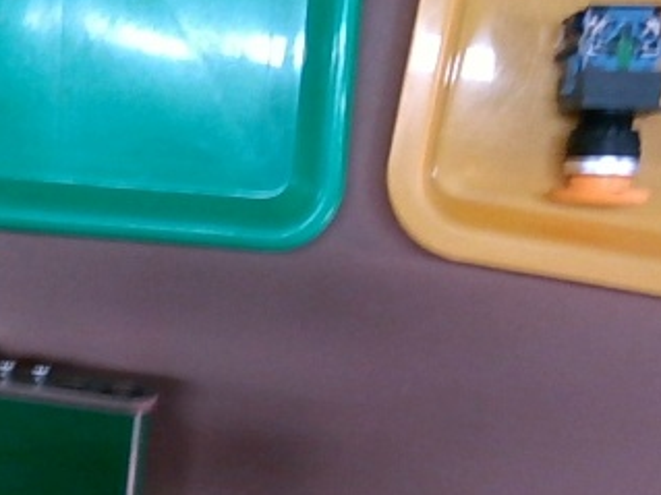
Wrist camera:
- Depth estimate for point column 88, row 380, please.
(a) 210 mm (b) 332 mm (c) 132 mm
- (b)
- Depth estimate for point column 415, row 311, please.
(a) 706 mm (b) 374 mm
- (b)
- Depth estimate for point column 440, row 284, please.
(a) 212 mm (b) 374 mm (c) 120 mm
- (b)
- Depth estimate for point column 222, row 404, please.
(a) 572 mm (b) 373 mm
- (b)
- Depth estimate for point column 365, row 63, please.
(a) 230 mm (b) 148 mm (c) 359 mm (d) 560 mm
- (c)
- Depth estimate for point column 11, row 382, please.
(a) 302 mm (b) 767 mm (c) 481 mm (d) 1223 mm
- (a)
